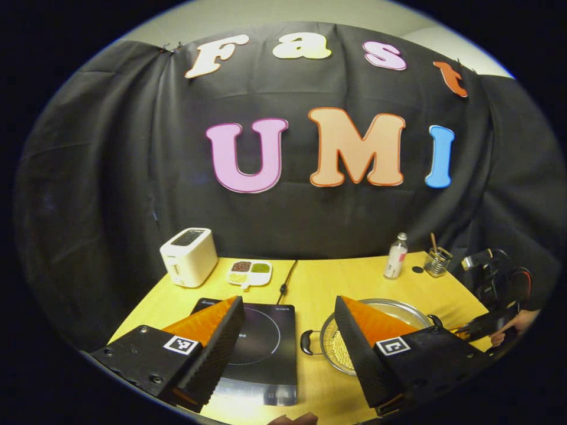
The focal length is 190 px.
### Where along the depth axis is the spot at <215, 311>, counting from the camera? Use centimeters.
10.8 centimeters

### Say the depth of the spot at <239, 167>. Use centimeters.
62.2 centimeters

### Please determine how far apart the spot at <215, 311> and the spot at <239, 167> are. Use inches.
23.0 inches

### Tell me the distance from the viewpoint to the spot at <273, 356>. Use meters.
0.279 meters

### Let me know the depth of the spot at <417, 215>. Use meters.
0.617 meters

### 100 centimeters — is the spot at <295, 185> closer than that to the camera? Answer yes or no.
Yes

